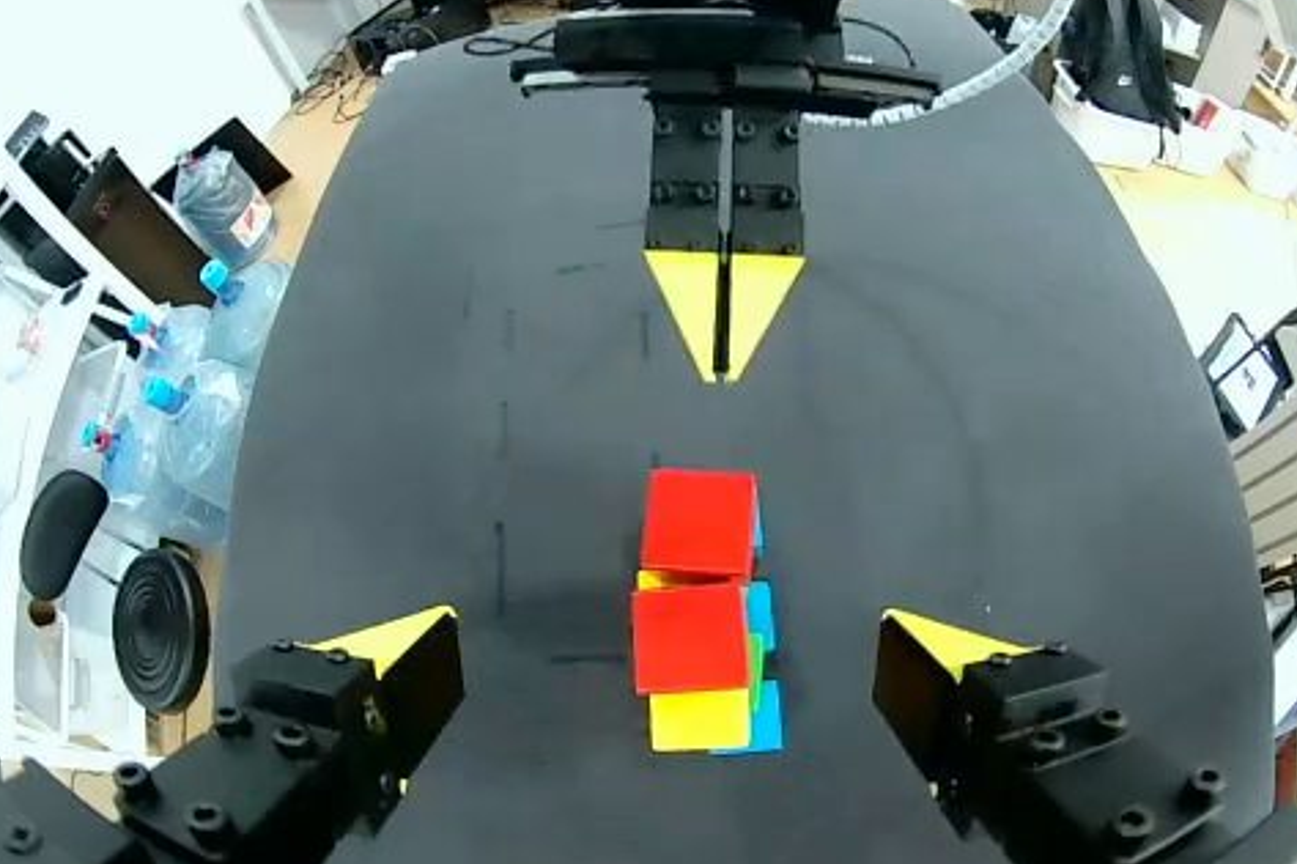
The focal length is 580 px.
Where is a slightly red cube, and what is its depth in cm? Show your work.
Position in the image: (689, 629)
Edge pixels: (635, 641), (748, 636)
Span in pixels = sqrt((748 - 635)**2 + (641 - 636)**2) = 113 px
Physical span ~ 3.1 cm
Depth = focal length * physical span / span in pixels = 580 * 3.1 / 113 = 15.9 cm
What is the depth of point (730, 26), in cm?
14.7
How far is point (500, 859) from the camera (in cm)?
21.1
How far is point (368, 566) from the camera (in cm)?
28.9
